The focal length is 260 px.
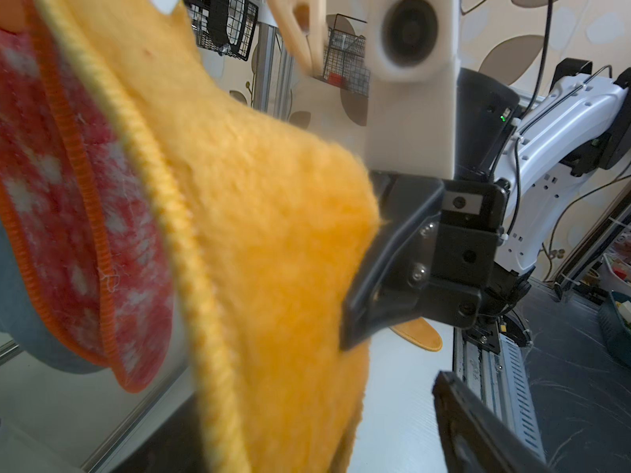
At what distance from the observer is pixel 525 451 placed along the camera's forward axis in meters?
0.058

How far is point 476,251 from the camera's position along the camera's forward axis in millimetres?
131

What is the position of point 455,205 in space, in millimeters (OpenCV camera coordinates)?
(75, -16, 136)

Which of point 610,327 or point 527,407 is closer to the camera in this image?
point 527,407

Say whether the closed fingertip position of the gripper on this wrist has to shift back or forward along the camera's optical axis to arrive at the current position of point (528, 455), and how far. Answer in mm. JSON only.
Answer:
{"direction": "back", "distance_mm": 39}

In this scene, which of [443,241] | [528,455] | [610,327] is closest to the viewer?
[528,455]

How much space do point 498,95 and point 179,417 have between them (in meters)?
0.231

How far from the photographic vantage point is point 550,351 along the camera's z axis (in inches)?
20.25

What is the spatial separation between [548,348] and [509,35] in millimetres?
672

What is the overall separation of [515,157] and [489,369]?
369 millimetres

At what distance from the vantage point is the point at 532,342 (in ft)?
1.718

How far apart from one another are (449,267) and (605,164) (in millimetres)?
351

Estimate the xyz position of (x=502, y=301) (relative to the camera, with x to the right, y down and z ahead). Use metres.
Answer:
(0.376, 0.121, 0.501)

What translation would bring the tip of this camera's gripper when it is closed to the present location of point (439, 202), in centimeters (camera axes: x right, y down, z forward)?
(5.4, -6.6, 3.0)

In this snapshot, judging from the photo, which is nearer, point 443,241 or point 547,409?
point 443,241

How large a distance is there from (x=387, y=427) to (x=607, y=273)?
0.923m

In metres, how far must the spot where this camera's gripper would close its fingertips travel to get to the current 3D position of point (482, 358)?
0.506

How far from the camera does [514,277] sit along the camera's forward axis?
463mm

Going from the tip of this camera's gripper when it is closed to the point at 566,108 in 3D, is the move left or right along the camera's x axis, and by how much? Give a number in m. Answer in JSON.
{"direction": "right", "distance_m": 0.266}

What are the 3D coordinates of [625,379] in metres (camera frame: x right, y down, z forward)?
(0.637, 0.276, 0.494)

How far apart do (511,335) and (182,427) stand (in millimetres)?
661

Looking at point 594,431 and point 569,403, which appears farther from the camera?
point 569,403

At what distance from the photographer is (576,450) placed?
0.361 m

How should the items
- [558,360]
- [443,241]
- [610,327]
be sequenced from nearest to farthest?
[443,241] → [558,360] → [610,327]

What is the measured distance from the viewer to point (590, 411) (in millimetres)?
419

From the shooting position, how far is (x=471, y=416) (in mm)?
68

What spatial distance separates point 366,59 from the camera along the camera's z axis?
123mm
